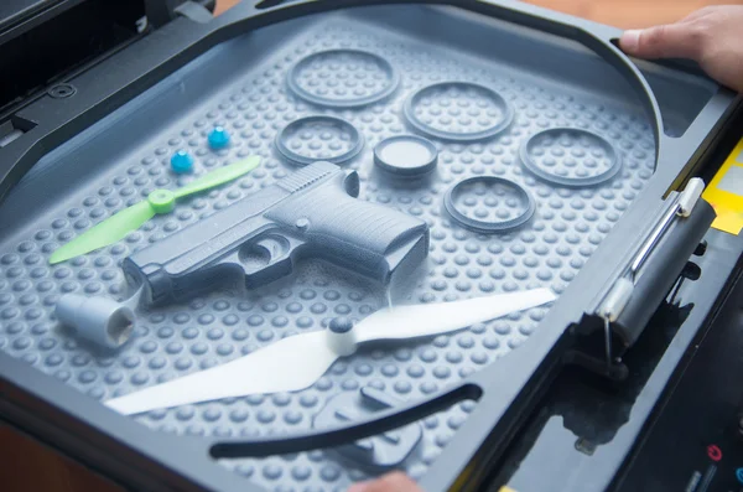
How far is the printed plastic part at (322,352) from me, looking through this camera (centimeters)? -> Close to 68.8 cm.
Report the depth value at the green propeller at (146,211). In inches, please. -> That's 30.3 in.
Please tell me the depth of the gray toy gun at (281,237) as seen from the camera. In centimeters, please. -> Its depth is about 73.4 cm.
